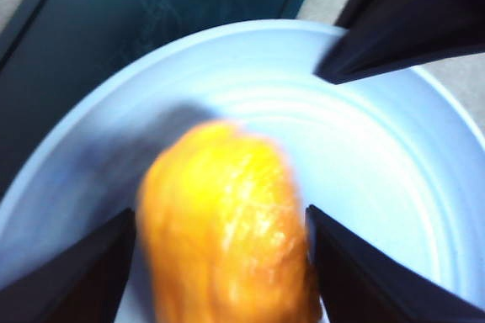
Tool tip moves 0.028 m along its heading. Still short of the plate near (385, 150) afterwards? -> Yes.
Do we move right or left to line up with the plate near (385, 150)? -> Right.
